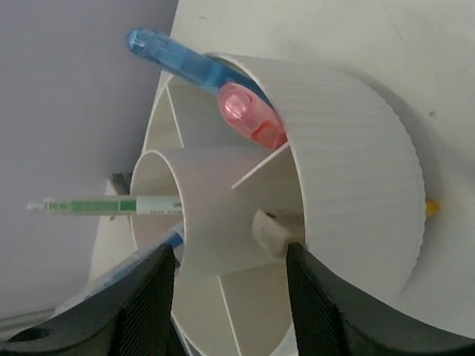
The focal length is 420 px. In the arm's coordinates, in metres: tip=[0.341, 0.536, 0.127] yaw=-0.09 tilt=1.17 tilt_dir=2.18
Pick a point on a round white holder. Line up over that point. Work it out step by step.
Round white holder: pixel (347, 170)
Where the gripper would land: (279, 234)
Offset right in the image: about 0.015 m
Offset up in the image: about 0.024 m
Image right, in the arm's axes = (cos(yaw), sin(yaw)) = (cos(-0.09), sin(-0.09)) = (0.996, -0.090)
Image up, in the arm's axes = (-sin(yaw), cos(yaw)) = (0.090, 0.996)
Move = offset right * image right + offset up * image up = 0.015 * (0.996, -0.090) + 0.024 * (0.090, 0.996) = (0.017, 0.023) m
Goal = tip + move = (0.341, 0.536) + (0.017, 0.023) = (0.358, 0.559) m
Length of the move = sqrt(0.017^2 + 0.023^2) = 0.029 m
Already lined up (within 0.02 m)? 0.029 >= 0.02, so no
